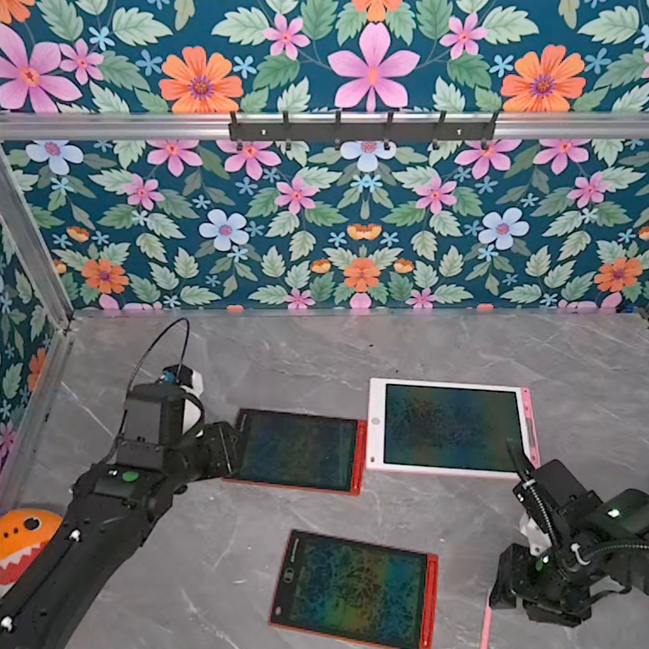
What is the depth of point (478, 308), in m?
1.26
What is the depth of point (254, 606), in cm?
87.6
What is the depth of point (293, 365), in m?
1.15
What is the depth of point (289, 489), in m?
0.99
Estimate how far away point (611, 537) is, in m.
0.58
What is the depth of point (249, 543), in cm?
93.5
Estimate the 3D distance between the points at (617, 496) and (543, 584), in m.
0.15
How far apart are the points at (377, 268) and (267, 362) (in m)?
0.28
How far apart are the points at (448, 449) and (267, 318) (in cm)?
44.4
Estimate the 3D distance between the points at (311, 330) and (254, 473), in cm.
33.3
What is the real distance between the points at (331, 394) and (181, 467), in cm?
44.2
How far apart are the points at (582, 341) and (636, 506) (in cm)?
65.6
